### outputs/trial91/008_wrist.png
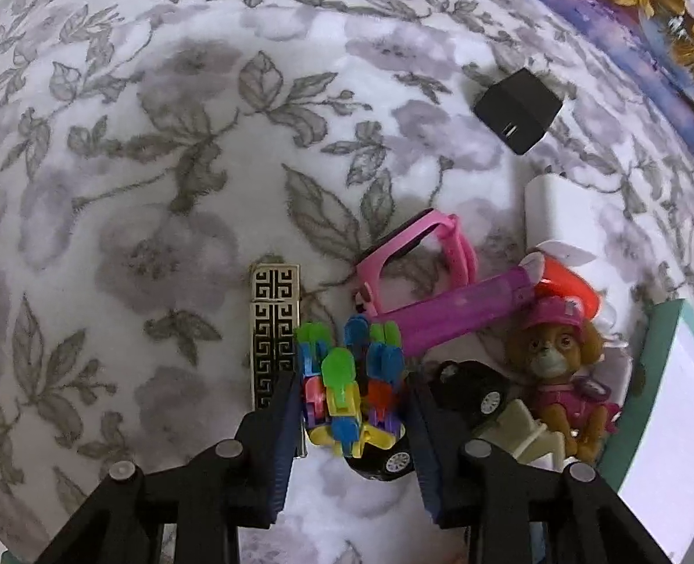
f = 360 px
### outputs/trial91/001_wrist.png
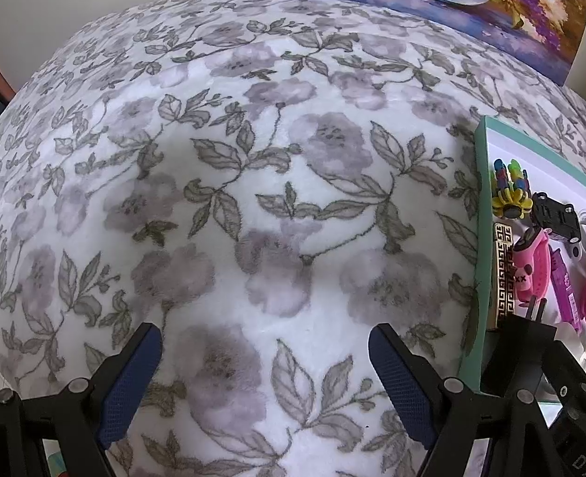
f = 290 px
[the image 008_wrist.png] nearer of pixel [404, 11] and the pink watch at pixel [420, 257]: the pink watch at pixel [420, 257]
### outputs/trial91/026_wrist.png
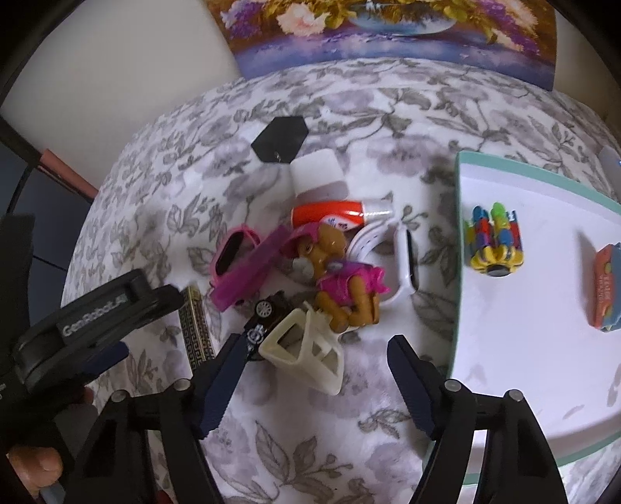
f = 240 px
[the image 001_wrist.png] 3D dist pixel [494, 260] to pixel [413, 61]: 24.4 centimeters
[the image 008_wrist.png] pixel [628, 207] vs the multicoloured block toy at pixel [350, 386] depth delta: 10.0 centimeters
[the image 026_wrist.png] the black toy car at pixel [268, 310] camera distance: 14.6 centimeters
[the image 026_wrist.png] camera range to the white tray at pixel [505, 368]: 11.4 centimeters
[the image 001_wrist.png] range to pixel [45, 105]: 29.8 centimeters
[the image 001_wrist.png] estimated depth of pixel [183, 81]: 27.0 centimeters
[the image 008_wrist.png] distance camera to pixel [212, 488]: 6.1 centimeters
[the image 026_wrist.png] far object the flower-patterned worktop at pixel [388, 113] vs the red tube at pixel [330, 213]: the flower-patterned worktop
